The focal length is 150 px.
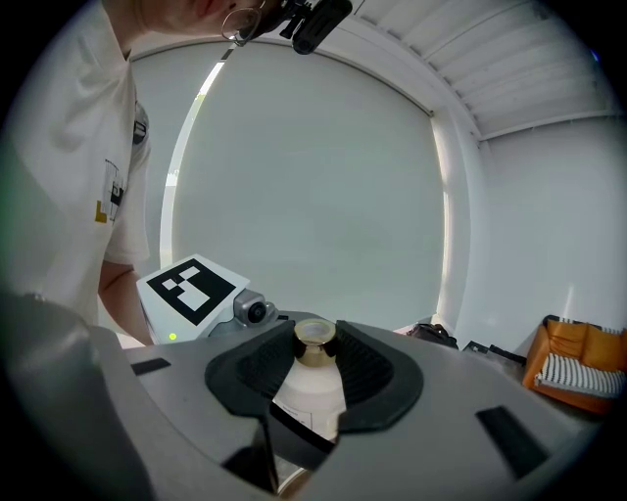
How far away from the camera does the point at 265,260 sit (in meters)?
0.59

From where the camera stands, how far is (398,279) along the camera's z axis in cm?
83.8

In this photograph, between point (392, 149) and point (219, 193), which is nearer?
point (219, 193)

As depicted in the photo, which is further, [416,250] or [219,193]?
[416,250]

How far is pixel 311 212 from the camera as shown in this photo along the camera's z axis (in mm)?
642

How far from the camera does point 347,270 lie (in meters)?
0.72

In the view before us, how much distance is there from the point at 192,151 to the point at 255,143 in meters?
0.28

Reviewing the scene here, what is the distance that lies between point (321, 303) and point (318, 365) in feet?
2.02

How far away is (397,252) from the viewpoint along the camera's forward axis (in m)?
0.82

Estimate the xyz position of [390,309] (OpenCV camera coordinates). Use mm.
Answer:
(463, 388, 832)

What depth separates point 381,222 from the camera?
0.77m

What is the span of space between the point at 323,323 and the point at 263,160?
669mm

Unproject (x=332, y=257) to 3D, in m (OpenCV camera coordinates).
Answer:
(0.075, 0.046, 0.687)

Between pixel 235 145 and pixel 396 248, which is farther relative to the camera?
pixel 396 248

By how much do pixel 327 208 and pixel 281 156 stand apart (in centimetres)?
31.7

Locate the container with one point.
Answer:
[312, 386]

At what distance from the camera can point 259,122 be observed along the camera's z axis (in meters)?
0.54

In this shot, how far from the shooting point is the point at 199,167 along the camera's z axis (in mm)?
474
